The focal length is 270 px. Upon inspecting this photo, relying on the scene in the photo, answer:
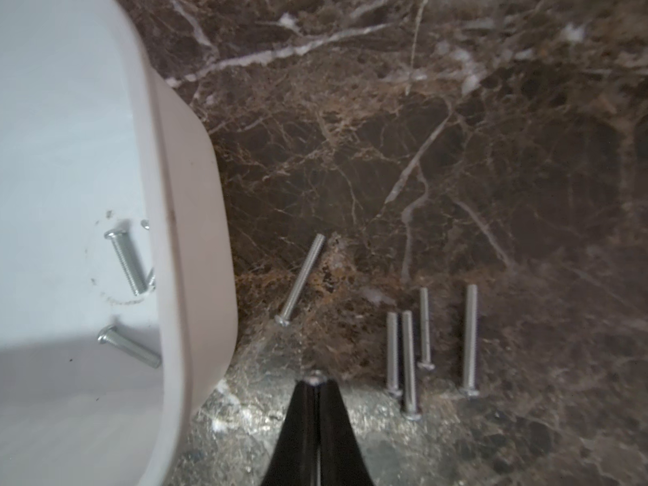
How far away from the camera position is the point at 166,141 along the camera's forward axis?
2.92 inches

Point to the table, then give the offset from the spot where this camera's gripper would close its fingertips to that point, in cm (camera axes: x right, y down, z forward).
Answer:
(515, 168), offset (8.7, -8.1, 2.8)

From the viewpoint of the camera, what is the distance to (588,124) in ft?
0.393

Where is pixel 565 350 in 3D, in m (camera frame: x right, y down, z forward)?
(0.101, 0.042, 0.120)

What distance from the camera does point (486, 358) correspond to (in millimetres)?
123

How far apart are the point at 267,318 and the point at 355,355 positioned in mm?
45

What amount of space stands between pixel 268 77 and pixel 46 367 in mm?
190

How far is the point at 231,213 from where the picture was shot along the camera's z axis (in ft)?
0.445

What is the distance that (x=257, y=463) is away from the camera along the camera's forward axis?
0.133 m

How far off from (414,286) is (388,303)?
1.4cm

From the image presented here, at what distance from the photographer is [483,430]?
123mm

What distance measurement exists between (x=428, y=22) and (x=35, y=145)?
0.213 meters

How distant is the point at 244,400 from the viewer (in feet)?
0.440

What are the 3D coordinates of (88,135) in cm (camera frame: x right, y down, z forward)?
(-12.7, -5.4, 14.1)

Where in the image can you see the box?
(195, 211)

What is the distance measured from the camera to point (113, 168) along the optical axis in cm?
14.1
